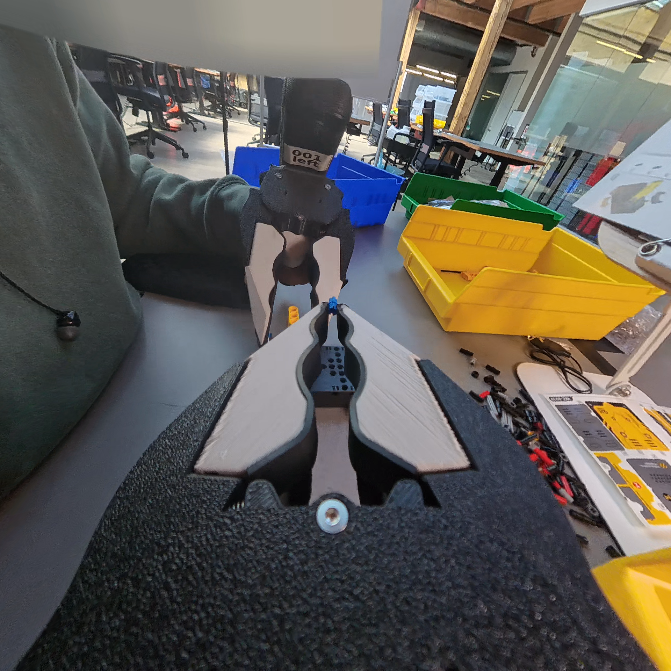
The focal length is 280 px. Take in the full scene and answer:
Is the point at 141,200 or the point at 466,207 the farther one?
the point at 466,207

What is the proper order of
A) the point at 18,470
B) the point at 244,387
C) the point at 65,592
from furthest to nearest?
the point at 18,470 > the point at 65,592 > the point at 244,387

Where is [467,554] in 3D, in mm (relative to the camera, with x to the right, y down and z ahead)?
(22, 36, 47)

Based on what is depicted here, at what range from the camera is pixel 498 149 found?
9.236ft

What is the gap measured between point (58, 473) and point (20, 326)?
0.317 ft

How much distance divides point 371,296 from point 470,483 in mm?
364

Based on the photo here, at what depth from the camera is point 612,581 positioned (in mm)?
151

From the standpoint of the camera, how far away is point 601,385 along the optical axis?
34.1cm

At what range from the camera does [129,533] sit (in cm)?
5.3

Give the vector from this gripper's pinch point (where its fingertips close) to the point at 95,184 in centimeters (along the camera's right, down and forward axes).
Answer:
(-20.9, -11.7, 9.3)

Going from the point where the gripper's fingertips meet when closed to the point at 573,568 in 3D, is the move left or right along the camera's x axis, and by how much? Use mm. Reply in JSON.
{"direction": "right", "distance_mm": 41}

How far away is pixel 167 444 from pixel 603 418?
38.9 centimetres

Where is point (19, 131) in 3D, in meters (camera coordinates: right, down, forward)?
(-0.215, -0.139, 0.191)

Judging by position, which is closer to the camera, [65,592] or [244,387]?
[244,387]

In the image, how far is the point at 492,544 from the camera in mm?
48

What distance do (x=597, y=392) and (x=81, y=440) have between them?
1.649ft

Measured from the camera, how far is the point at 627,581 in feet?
0.475

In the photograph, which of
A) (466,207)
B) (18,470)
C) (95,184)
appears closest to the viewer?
(18,470)

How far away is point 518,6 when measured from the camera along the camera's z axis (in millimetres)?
4958

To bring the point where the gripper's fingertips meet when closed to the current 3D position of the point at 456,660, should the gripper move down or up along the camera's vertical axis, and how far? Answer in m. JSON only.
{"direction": "down", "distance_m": 0.057}

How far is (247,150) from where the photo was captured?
0.552 m

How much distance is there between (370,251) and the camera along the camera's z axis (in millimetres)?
534

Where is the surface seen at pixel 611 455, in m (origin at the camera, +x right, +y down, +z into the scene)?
(0.253, 0.110, 0.258)

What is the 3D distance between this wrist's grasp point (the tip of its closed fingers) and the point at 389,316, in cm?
24.3

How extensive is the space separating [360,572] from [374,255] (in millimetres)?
518

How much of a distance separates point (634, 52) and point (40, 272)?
6487mm

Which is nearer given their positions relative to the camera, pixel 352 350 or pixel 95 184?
pixel 352 350
